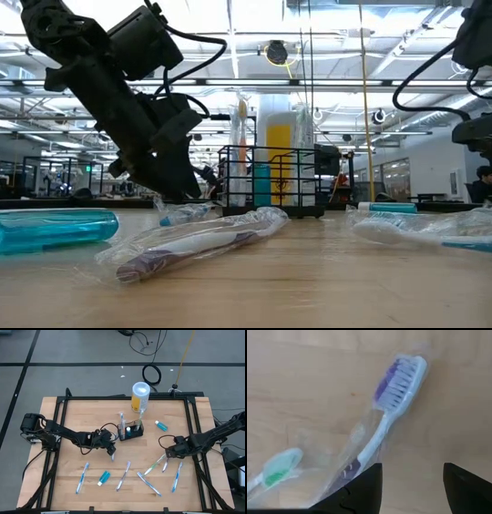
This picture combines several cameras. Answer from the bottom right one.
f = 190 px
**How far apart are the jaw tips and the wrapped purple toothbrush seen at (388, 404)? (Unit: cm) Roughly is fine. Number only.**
4

